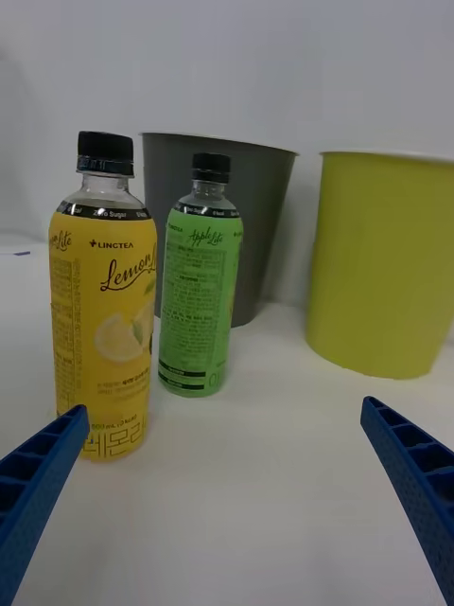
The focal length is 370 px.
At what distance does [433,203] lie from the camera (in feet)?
1.08

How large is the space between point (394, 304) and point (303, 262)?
21.9 centimetres

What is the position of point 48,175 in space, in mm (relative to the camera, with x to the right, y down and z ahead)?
(-343, -248, 713)

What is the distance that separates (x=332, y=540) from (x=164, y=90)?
2.013ft

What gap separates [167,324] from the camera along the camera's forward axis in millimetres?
317

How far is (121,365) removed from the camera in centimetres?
22.9

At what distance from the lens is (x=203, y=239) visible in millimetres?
284

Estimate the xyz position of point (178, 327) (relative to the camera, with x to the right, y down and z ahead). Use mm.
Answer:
(-40, 20, 312)

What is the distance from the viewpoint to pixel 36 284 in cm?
55.8

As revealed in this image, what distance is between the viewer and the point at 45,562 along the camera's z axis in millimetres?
188

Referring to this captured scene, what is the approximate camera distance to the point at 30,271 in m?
0.61

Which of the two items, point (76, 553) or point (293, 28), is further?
point (293, 28)

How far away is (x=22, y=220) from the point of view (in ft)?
2.56

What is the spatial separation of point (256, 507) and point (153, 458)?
0.257ft

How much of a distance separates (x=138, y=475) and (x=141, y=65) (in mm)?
594

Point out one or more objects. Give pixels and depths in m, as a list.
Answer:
- gray bin (250, 228): 0.442 m
- yellow-label bottle (103, 303): 0.211 m
- light green bin (383, 270): 0.369 m
- green-label bottle (198, 279): 0.295 m

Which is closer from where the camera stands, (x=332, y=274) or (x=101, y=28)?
(x=332, y=274)
